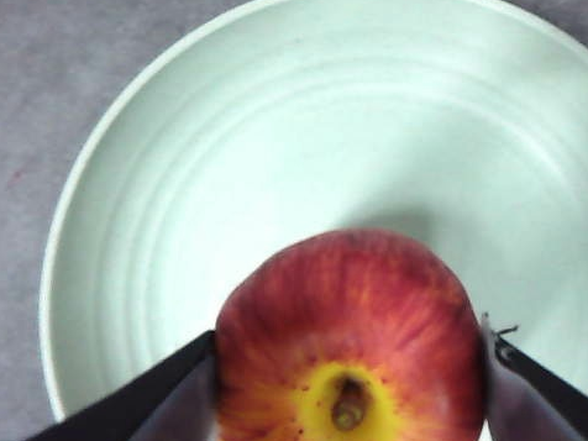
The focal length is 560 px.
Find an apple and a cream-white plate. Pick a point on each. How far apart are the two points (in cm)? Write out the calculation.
Apple: at (350, 351), depth ≈ 11.3 cm
Cream-white plate: at (424, 110), depth ≈ 18.6 cm
Gap in the image plane ≈ 7.0 cm
Depth gap = 18.6 - 11.3 = 7.3 cm
Total distance = sqrt(gap in the image plane^2 + depth gap^2) = sqrt(7.0^2 + 7.3^2) = 10.1 cm
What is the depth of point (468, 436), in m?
0.12
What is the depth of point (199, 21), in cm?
19.8
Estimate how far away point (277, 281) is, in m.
0.12
